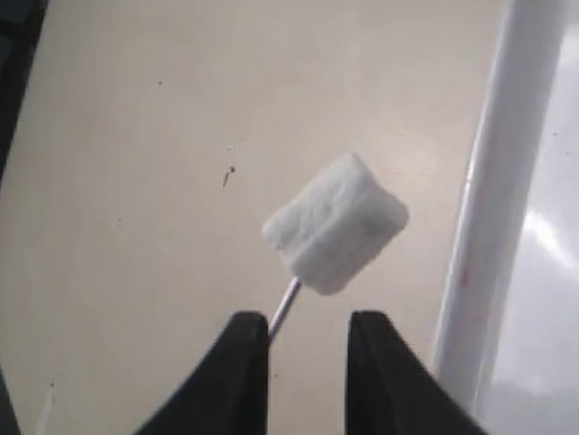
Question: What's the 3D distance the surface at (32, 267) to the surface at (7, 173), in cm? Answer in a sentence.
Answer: The 3D distance between the surface at (32, 267) and the surface at (7, 173) comes to 23.2 centimeters.

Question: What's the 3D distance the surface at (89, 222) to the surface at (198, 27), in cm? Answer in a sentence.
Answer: The 3D distance between the surface at (89, 222) and the surface at (198, 27) comes to 20.7 centimeters.

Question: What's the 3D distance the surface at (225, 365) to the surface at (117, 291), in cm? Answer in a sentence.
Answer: The 3D distance between the surface at (225, 365) and the surface at (117, 291) comes to 42.4 centimeters.

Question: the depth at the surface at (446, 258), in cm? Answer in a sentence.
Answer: From the lens, the surface at (446, 258) is about 24.3 centimeters away.

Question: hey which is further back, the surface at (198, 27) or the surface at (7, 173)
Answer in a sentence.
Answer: Of the surface at (198, 27) and the surface at (7, 173), the camera is farther from the surface at (7, 173).

